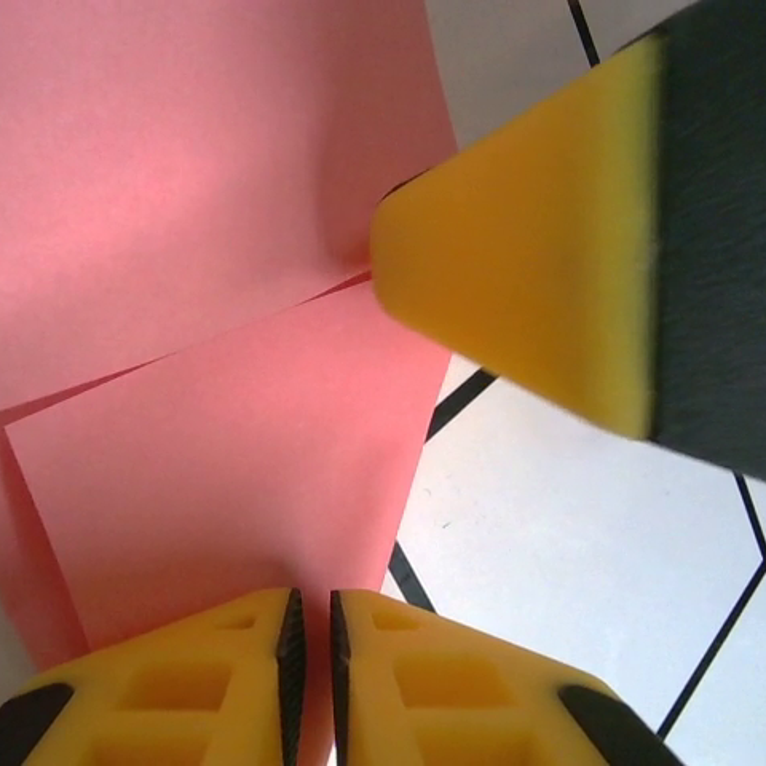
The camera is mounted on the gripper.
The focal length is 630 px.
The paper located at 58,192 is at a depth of 79 mm.
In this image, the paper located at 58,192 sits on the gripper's left.
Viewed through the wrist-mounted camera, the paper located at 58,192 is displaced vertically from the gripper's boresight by 59 mm up.
